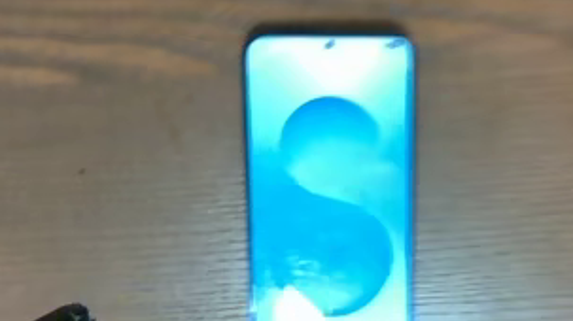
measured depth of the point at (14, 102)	290 mm.
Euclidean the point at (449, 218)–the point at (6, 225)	200 mm.
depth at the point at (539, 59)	270 mm.
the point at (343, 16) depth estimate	273 mm.
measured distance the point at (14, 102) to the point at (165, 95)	65 mm.
